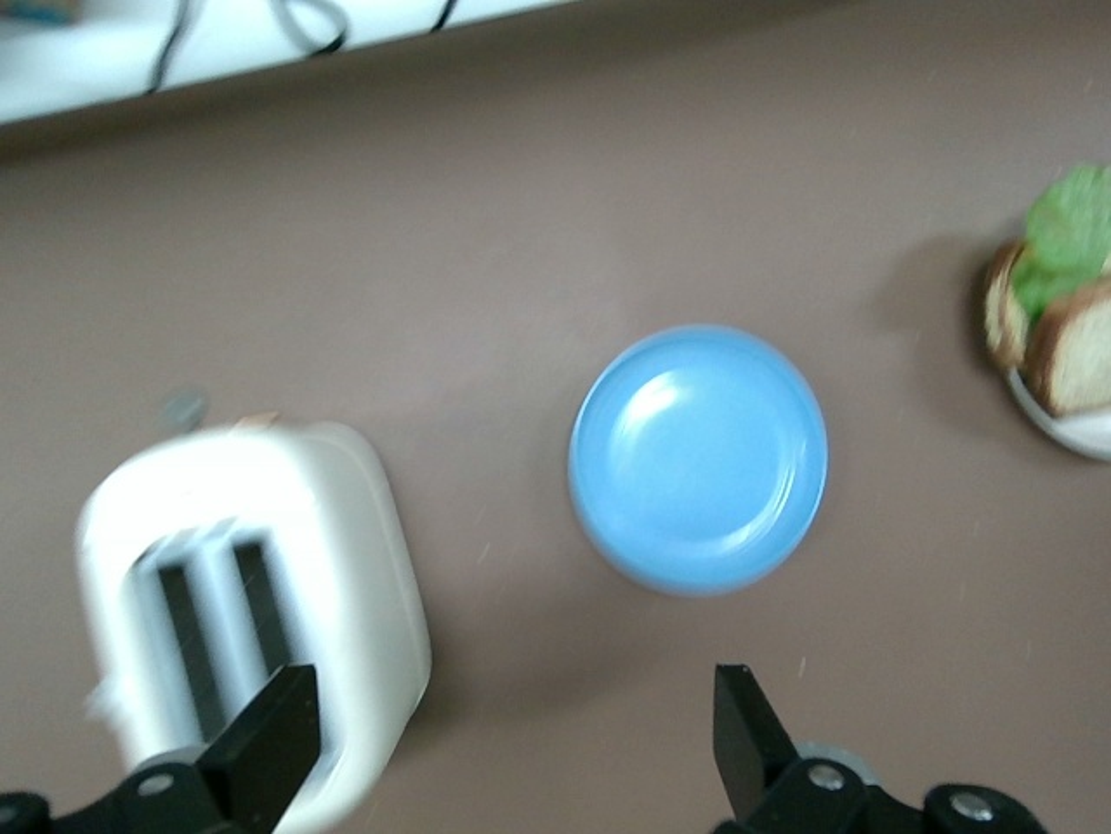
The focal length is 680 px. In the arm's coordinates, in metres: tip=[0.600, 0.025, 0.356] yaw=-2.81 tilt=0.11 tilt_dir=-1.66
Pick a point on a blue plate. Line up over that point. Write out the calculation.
Blue plate: at (700, 452)
Spot straight below the gripper: (528, 511)
Gap right in the picture ≈ 0.137 m
Gap up in the picture ≈ 0.044 m
Picture right, in the arm's axes = (cos(yaw), sin(yaw)) = (cos(-2.81), sin(-2.81)) = (-0.946, -0.326)
Picture up, in the arm's axes = (-sin(yaw), cos(yaw)) = (0.326, -0.946)
Move = gap right × picture right + gap up × picture up = 0.137 × (-0.946, -0.326) + 0.044 × (0.326, -0.946) = (-0.115, -0.086) m
New position = tip + move = (0.600, 0.025) + (-0.115, -0.086) = (0.485, -0.061) m
Distance to move = √((-0.115)² + (-0.086)²) = 0.144 m
Lined up already (within 0.02 m)? 0.144 ≥ 0.02, so no
